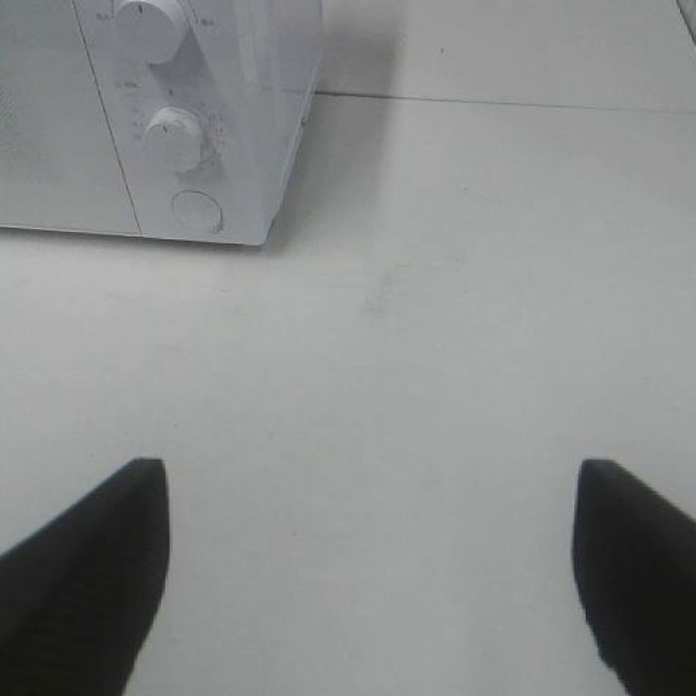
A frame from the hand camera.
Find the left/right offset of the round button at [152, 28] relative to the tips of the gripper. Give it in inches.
left by 4.5
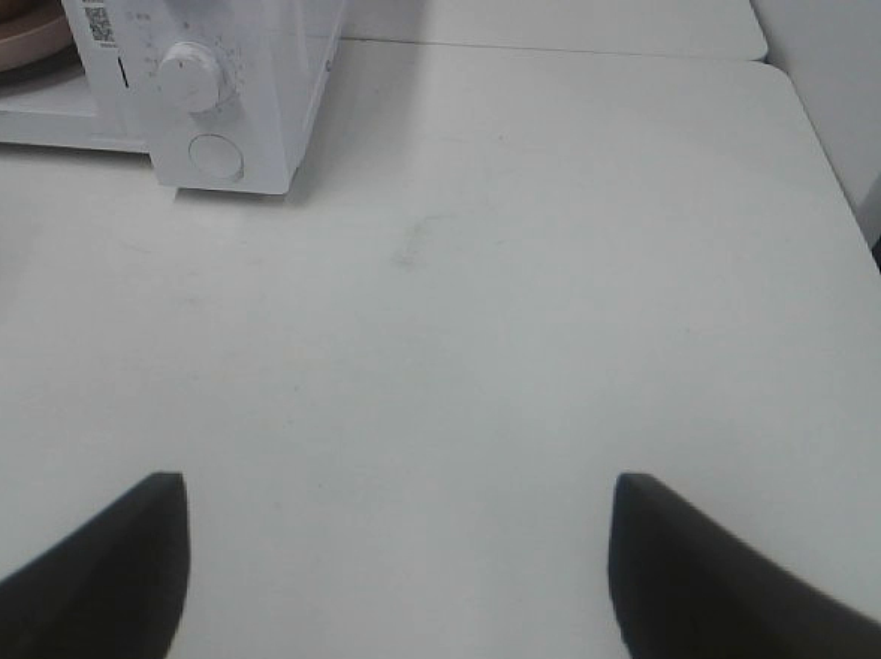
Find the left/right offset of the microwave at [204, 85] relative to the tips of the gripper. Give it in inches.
left by 4.3
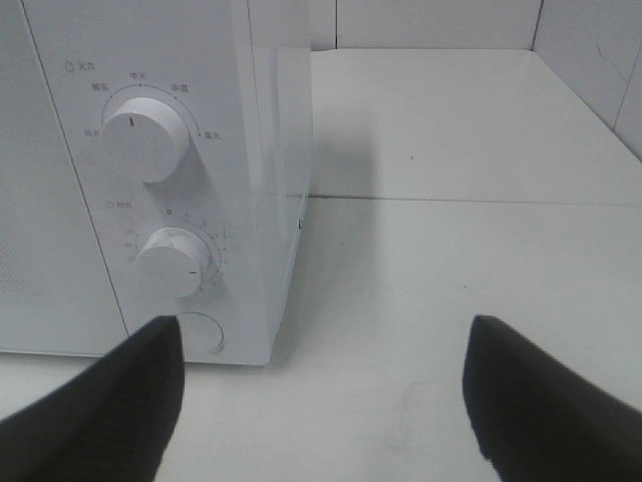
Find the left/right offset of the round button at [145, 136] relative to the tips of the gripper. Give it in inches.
left by 3.1
